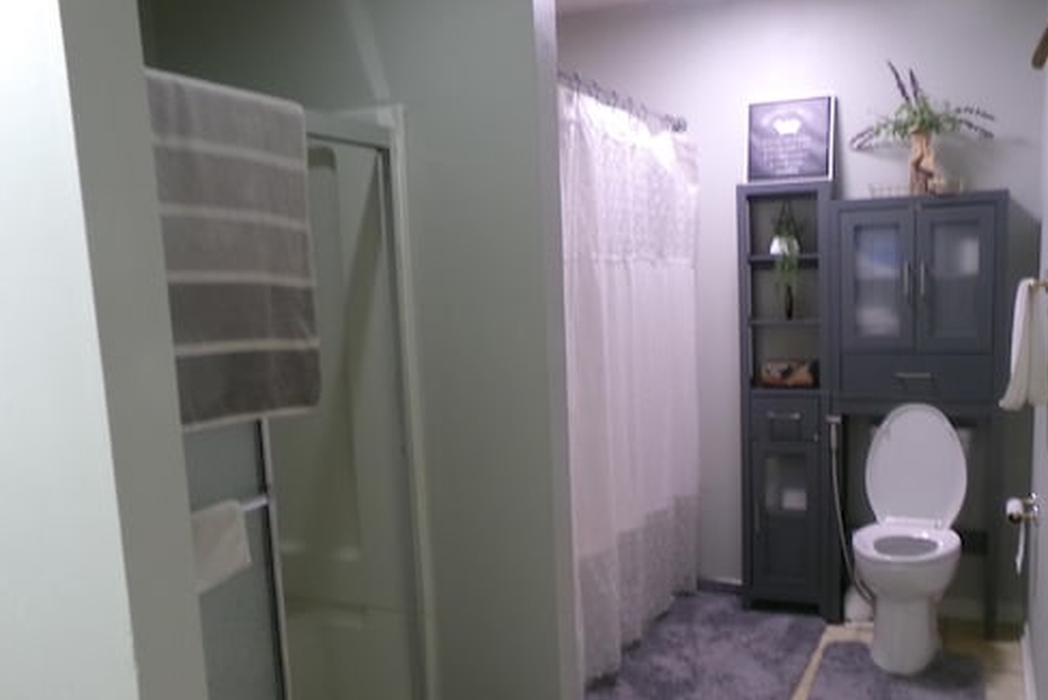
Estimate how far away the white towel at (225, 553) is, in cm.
184.5
